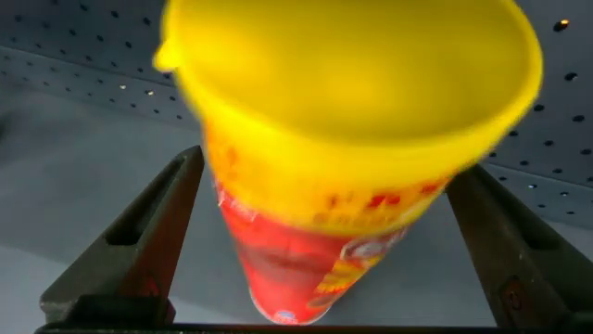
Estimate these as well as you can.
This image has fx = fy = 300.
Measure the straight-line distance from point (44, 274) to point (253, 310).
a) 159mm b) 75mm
a
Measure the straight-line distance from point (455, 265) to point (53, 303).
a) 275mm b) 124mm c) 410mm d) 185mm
a
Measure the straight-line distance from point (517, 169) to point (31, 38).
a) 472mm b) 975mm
a
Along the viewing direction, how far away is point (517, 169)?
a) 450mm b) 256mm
b
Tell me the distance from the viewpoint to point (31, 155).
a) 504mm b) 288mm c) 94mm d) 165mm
b
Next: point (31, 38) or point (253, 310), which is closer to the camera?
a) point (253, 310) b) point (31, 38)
a
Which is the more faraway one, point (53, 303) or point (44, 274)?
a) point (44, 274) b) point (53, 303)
a
